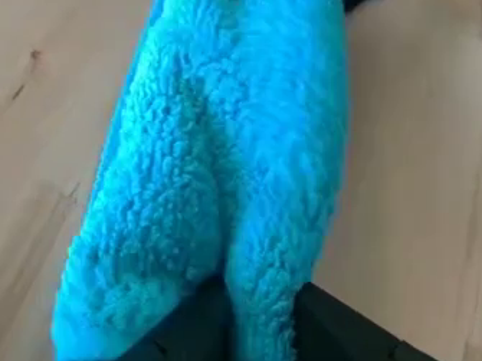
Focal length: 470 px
> Shift needed to aim at the teal towel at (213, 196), excluding any forward motion in centimetres?
Left: 1.2 cm / up: 2.7 cm.
